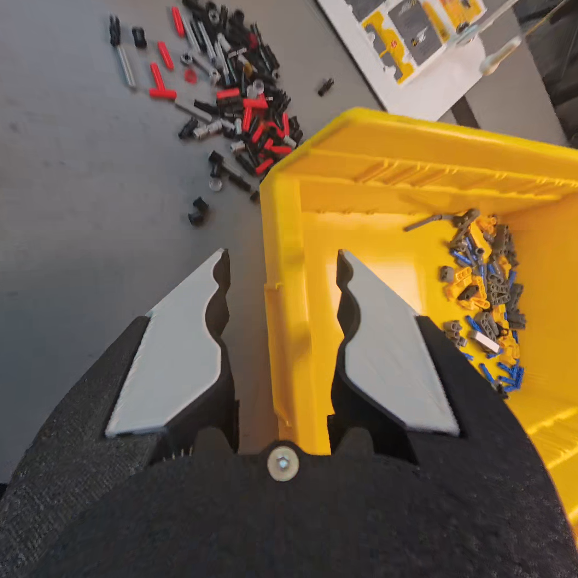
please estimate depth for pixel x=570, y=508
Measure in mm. Around 169 millimeters.
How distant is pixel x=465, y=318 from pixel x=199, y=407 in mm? I'd say 283 millimeters.
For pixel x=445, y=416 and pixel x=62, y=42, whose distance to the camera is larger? Probably pixel x=62, y=42.
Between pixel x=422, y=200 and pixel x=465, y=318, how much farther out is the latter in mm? Pixel x=465, y=318 is farther by 58 millimeters.
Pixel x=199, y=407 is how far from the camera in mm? That's 66 millimeters.
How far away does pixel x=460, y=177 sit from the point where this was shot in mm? Somewhere near 182 millimeters.
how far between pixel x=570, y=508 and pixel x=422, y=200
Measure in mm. I get 208 millimeters.
